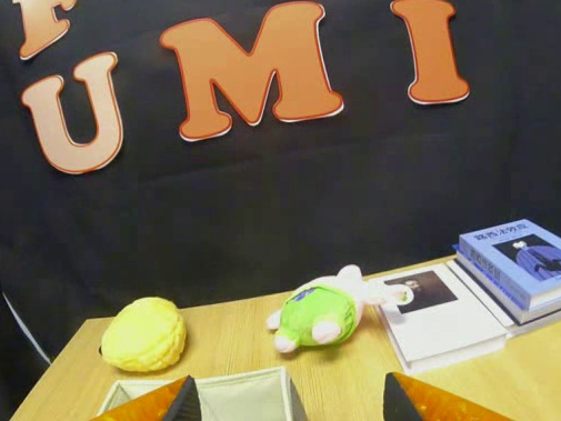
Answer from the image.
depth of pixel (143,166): 77 centimetres
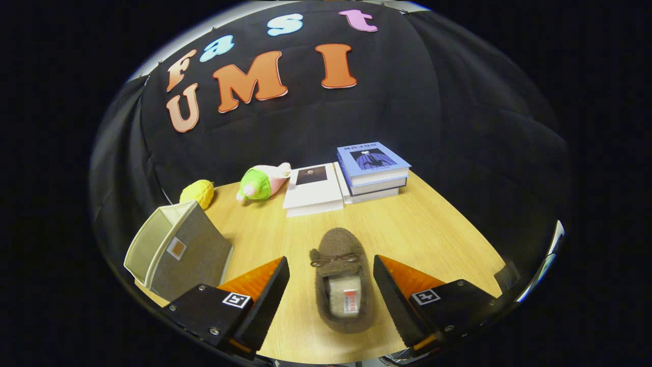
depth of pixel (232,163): 75 centimetres
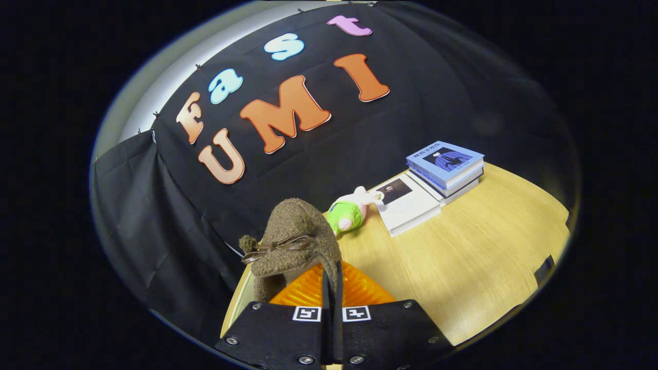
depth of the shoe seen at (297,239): 14 centimetres
